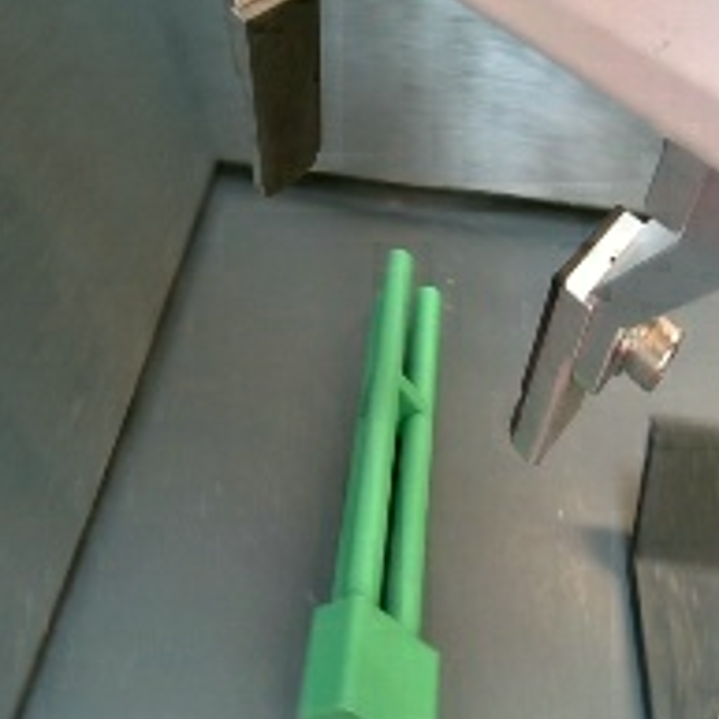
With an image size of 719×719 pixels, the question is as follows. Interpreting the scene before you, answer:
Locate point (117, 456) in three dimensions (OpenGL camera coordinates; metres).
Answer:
(-0.100, -0.030, -0.239)

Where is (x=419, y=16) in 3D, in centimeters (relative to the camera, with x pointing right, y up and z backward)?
(3.1, 13.2, -30.5)

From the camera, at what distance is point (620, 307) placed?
0.329 feet

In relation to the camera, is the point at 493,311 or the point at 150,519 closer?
the point at 150,519

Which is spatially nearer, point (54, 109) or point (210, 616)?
point (210, 616)

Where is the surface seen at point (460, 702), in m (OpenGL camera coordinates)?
(0.034, -0.088, -0.194)

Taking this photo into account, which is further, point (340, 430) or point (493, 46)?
point (493, 46)

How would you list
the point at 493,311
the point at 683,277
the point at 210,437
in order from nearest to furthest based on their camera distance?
the point at 683,277
the point at 210,437
the point at 493,311

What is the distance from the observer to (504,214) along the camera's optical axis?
0.315 metres

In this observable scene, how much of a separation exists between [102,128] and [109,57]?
3.2cm

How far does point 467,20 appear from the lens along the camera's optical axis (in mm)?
303

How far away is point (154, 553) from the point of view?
21.9 cm

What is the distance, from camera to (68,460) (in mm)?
217

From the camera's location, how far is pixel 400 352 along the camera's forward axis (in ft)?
0.755

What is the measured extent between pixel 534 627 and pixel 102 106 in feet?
0.815

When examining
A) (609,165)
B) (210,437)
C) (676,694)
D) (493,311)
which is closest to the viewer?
(676,694)

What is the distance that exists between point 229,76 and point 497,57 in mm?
141

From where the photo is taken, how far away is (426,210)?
31.6 cm

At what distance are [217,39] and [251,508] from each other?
0.637 feet

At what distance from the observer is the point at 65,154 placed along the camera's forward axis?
246 mm

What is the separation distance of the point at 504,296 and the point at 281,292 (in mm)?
109

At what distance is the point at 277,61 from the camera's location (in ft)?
0.405

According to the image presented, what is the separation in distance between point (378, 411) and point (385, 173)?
133 millimetres
